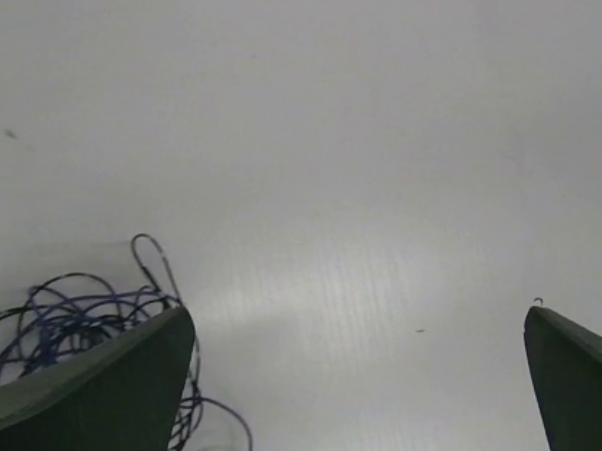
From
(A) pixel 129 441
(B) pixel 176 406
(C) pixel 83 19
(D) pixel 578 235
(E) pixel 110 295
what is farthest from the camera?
(D) pixel 578 235

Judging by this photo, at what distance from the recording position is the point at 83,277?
0.300 meters

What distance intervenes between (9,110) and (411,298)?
237 mm

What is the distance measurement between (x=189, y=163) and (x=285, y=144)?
0.054m

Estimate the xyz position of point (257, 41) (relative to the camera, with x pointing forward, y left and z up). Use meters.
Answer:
(0.339, 0.024, 0.106)

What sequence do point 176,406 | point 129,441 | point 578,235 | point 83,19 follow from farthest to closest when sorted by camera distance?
point 578,235, point 83,19, point 176,406, point 129,441

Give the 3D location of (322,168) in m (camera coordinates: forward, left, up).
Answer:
(0.335, -0.013, 0.033)

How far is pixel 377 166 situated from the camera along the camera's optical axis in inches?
13.49

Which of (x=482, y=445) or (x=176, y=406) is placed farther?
(x=482, y=445)

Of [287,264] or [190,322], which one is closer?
[190,322]

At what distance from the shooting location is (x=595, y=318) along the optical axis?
0.360 meters

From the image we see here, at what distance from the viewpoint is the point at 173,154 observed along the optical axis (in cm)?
31.9

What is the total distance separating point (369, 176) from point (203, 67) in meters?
0.112

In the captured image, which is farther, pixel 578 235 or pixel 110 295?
pixel 578 235

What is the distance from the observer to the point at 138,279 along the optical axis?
1.002 ft

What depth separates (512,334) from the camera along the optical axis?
34.6cm

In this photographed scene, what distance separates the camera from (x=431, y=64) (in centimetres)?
36.2

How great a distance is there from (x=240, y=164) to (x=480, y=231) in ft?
0.504

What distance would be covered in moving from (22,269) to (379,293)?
188 mm

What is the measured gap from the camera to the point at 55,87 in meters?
0.312

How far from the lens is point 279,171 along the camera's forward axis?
0.329m

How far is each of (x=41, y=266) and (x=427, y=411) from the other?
0.225 metres

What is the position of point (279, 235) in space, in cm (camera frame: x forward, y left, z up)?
(32.4, 1.2, -0.6)
